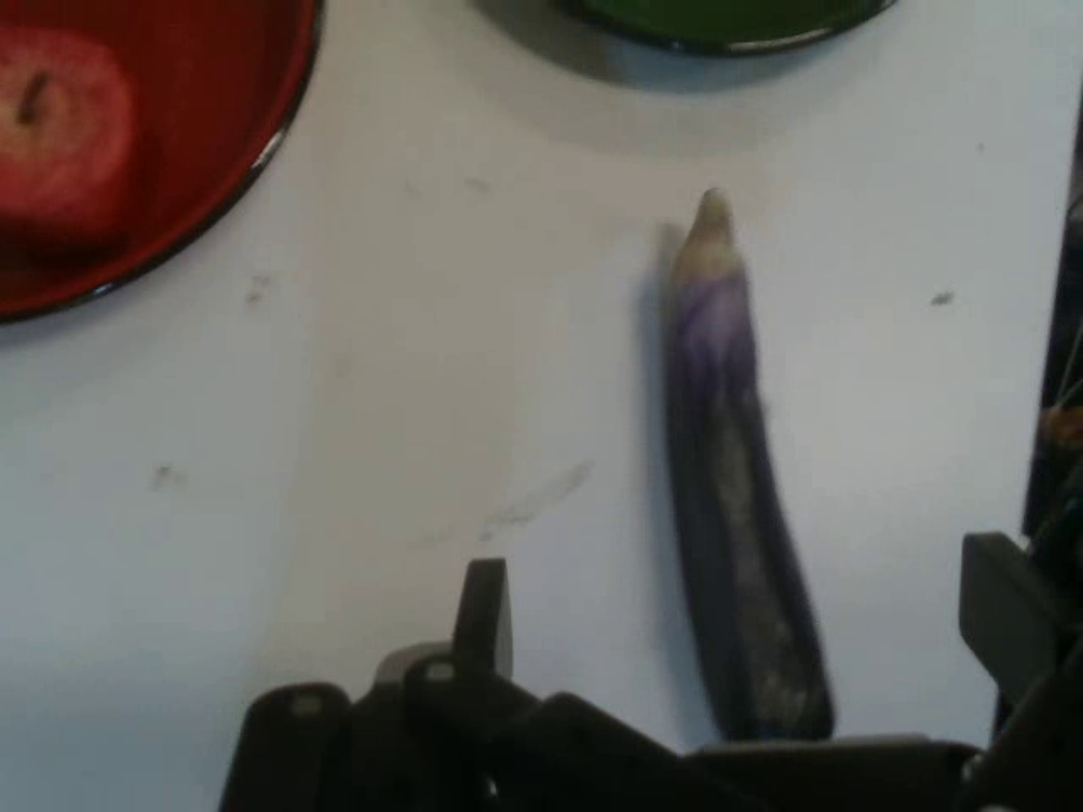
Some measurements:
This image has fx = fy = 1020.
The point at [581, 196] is 0 cm above the table.
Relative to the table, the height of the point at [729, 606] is 3 cm.
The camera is 38 cm above the table.
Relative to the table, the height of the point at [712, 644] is 2 cm.
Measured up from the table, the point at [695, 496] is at 2 cm.
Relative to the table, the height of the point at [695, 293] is 3 cm.
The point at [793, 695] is 3 cm above the table.
